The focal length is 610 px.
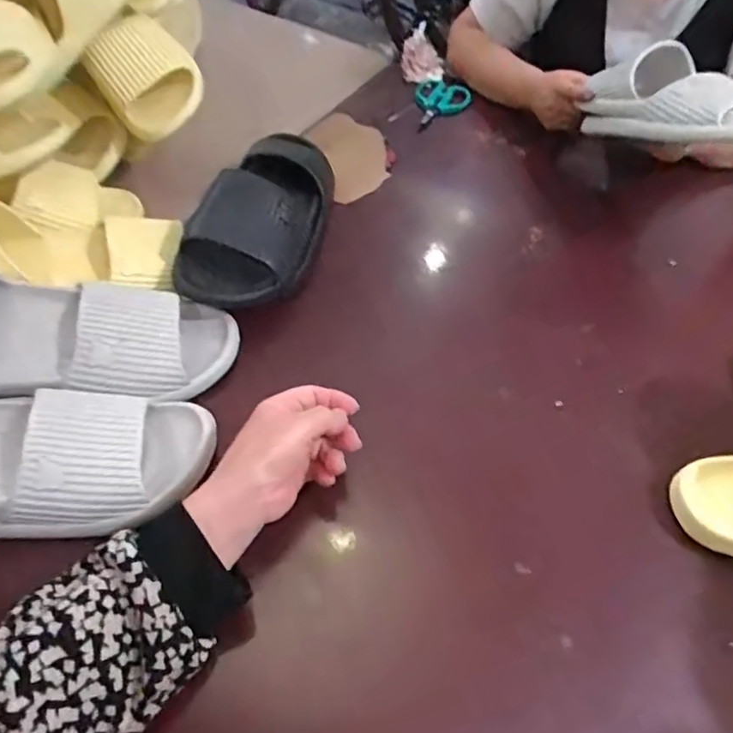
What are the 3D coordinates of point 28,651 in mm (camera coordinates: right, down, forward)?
(-194, 164, 349)

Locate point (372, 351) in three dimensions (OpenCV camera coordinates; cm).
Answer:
(0.9, -2.3, 96.6)

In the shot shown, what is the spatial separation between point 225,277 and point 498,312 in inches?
21.54

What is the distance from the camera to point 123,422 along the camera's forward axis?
1.563 ft

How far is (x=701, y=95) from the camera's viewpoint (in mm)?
710

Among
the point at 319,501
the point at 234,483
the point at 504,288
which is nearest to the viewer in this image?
the point at 234,483

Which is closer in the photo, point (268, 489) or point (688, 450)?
point (268, 489)

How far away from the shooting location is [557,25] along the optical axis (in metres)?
1.020

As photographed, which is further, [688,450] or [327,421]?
[688,450]

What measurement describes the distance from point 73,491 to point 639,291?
3.134ft

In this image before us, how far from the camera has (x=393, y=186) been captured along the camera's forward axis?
85.3 centimetres

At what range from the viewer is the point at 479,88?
0.977m

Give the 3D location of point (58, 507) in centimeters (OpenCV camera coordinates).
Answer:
(-22.0, 10.1, 43.4)

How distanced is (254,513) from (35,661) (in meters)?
0.149

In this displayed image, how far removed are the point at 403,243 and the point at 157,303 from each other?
0.436 meters

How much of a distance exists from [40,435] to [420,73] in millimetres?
869

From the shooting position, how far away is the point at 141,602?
1.199ft

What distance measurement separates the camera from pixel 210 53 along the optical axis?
1032mm

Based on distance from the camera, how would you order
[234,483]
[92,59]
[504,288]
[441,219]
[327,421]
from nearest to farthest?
1. [234,483]
2. [327,421]
3. [92,59]
4. [441,219]
5. [504,288]

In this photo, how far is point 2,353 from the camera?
543 mm

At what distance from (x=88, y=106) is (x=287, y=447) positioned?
51.9 cm

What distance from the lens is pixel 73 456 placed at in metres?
0.448

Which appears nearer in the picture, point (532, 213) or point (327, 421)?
point (327, 421)
